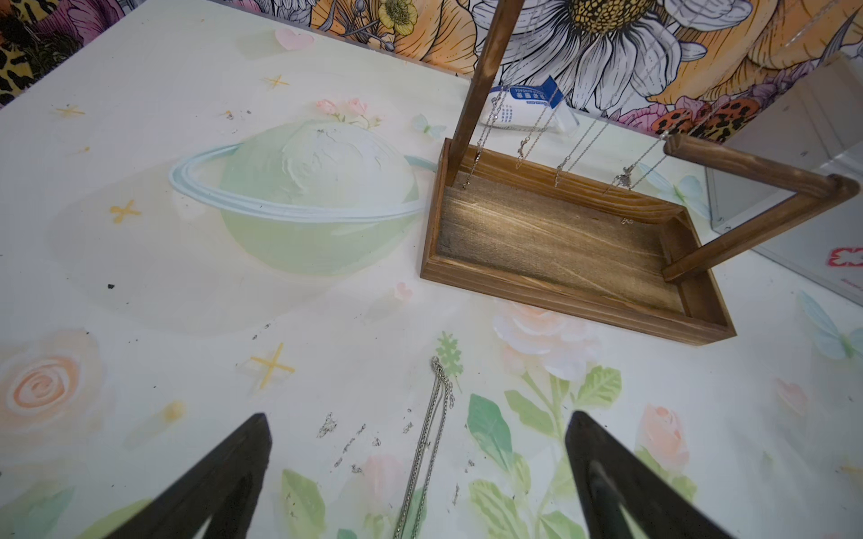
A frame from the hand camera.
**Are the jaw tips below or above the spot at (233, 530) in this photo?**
Above.

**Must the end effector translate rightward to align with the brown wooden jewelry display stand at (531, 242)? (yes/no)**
Yes.

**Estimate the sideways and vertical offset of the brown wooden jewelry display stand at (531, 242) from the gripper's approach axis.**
4.8 inches right, 1.8 inches down.

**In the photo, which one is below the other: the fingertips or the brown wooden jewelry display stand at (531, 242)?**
The fingertips.

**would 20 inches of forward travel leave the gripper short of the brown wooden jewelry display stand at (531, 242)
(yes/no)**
No.

